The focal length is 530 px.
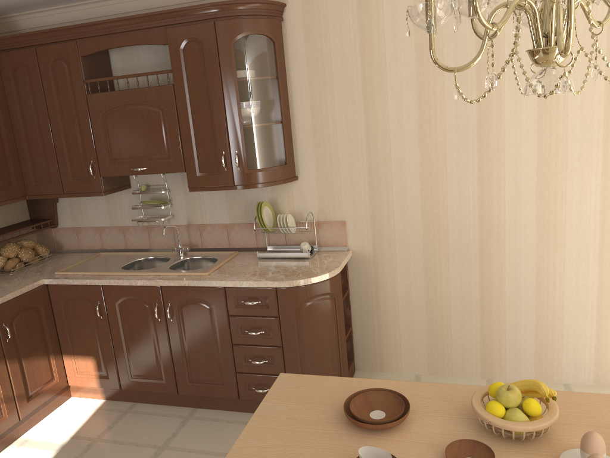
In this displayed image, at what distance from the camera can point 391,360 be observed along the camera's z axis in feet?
11.2

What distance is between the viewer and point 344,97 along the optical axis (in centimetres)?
309

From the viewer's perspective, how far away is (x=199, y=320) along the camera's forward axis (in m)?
3.04

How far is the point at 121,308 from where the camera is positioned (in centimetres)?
318

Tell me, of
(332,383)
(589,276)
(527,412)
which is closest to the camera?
(527,412)

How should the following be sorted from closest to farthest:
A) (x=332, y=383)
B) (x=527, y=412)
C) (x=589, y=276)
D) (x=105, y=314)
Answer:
(x=527, y=412), (x=332, y=383), (x=589, y=276), (x=105, y=314)

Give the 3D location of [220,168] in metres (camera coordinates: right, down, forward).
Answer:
(-0.50, -0.35, 3.09)

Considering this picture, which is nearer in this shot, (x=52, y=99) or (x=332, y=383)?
(x=332, y=383)

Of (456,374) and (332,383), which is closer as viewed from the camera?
(332,383)

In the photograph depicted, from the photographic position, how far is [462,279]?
3.15 metres

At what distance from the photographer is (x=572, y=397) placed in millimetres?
1649

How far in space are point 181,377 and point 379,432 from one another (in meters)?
1.89

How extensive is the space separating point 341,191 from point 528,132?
1.09 meters

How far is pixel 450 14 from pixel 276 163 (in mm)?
2067

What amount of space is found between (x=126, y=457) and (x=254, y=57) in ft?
7.47

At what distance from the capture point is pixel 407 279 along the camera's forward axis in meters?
3.24

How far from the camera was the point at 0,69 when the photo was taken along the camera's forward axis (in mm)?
3346

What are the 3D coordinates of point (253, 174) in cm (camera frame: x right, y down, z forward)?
(-30, -32, 306)

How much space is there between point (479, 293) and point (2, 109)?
125 inches

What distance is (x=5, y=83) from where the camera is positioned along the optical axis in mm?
3364

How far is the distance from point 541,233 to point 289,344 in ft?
5.04

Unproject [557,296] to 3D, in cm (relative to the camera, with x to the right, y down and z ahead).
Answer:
(144, 39, 302)
